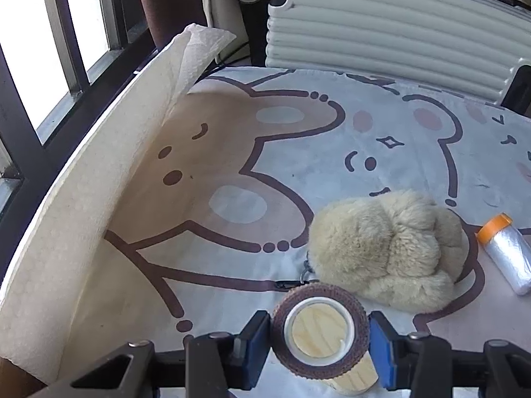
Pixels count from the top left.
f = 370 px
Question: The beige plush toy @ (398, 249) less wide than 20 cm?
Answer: yes

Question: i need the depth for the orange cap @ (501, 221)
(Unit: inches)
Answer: 14.1 in

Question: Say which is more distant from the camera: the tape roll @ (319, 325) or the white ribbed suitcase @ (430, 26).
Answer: the white ribbed suitcase

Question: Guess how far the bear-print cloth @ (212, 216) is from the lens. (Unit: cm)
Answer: 37.8 cm

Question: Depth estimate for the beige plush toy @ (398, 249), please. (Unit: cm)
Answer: 29.8 cm

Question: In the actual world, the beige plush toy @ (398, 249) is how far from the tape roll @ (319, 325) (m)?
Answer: 0.171 m

